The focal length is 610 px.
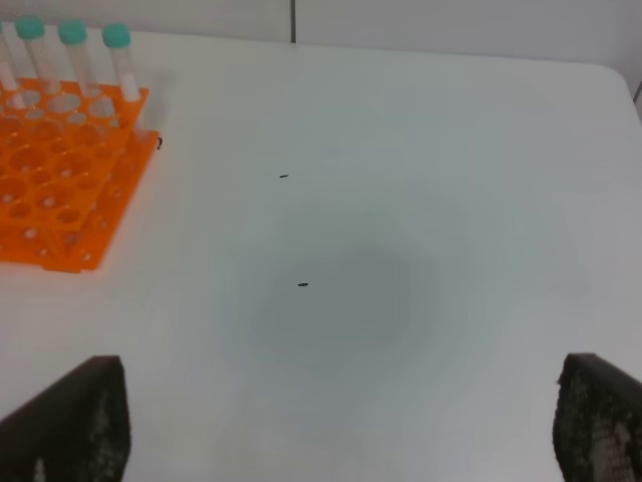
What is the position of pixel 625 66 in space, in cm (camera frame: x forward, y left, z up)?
(71.7, -35.1, 20.3)

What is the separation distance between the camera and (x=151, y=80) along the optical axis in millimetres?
659

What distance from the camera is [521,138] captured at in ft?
2.022

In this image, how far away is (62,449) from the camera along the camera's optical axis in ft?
0.287

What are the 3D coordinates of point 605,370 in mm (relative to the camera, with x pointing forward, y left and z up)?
(111, -51, -23)

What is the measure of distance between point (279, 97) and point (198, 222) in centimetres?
19.3

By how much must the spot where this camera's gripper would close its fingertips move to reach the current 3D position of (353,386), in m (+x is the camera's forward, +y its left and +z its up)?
(0.303, -0.019, -0.070)

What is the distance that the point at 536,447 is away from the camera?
399mm

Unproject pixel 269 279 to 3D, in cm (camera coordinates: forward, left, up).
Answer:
(48.3, 4.3, -3.0)

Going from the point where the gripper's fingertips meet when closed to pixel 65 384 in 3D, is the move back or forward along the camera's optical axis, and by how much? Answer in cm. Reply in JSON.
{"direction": "back", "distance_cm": 2.0}

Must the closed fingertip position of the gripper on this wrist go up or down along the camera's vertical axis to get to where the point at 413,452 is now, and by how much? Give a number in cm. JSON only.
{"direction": "down", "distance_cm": 10.5}

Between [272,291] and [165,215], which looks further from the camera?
[165,215]

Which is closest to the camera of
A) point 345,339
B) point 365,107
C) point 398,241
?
point 345,339

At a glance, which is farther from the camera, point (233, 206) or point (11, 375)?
point (233, 206)

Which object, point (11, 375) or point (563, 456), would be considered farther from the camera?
point (11, 375)

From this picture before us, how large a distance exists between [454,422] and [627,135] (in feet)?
1.260

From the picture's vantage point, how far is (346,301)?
0.472 meters

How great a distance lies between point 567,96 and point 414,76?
165 millimetres

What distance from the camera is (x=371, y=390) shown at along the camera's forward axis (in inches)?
16.62

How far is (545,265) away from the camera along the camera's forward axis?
504 millimetres

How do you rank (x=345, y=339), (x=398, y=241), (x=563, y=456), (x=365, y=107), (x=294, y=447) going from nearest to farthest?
(x=563, y=456) → (x=294, y=447) → (x=345, y=339) → (x=398, y=241) → (x=365, y=107)

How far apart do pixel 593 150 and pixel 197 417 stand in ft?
1.485

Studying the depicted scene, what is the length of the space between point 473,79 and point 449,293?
308 millimetres

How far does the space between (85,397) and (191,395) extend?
332 millimetres

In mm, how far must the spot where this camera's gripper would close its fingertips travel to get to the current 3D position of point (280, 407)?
303

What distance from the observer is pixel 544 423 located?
16.17 inches

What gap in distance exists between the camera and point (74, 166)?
1.608 ft
